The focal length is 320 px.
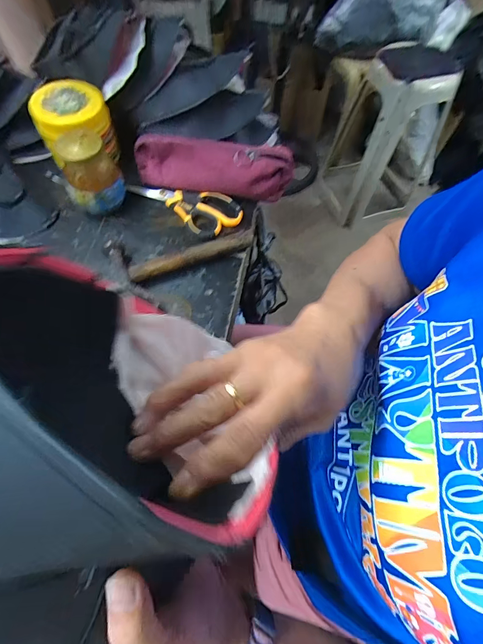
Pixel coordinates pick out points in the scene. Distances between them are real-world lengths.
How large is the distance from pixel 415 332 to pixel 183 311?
0.847 ft

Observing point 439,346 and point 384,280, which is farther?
point 384,280

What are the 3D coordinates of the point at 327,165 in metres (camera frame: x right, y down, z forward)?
(0.374, -0.678, 1.408)

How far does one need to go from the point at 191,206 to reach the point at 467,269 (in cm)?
36.1

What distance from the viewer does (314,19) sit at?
1059 mm

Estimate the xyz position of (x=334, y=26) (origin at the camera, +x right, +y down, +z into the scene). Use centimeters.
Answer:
(31.5, -99.9, 109.8)

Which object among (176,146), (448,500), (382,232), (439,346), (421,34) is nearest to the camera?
(448,500)

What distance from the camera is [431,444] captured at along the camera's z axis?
0.647 ft

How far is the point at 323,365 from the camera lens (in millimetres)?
191

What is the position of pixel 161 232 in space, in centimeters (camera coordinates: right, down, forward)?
(-11.3, -12.7, 46.0)

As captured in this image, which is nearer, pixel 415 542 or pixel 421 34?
pixel 415 542

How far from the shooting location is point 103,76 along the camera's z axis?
1.572 ft

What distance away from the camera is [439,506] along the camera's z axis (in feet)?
0.597

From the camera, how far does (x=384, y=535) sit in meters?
0.205

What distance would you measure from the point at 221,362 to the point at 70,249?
35.4cm

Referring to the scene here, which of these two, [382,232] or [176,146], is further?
[176,146]

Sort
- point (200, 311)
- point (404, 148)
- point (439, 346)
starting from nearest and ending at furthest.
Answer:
point (439, 346), point (200, 311), point (404, 148)

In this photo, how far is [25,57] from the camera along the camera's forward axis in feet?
5.597

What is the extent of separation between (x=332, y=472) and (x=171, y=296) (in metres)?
0.263

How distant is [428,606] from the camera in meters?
0.177

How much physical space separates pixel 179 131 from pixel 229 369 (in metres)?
0.444

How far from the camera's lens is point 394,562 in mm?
196
